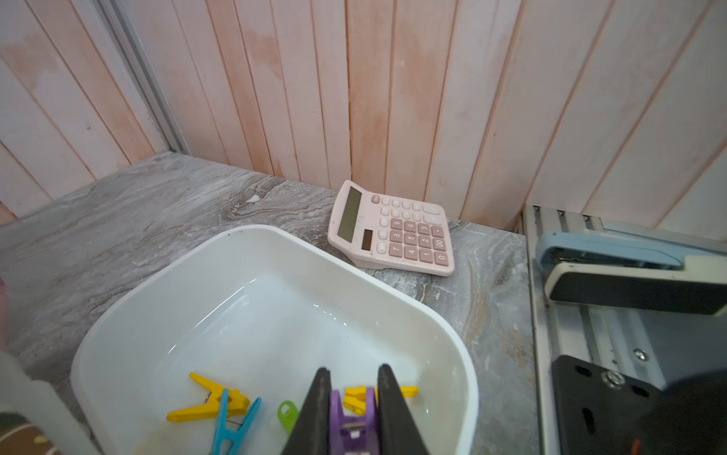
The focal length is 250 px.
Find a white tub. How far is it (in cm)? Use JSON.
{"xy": [354, 271], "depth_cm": 20.6}
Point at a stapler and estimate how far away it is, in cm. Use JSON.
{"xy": [629, 276], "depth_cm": 22.7}
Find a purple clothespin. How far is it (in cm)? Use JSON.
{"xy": [354, 421], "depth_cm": 8.3}
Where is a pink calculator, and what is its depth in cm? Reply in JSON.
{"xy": [393, 232], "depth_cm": 30.6}
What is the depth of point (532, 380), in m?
0.208
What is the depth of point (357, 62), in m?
0.356
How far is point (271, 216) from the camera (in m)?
0.368
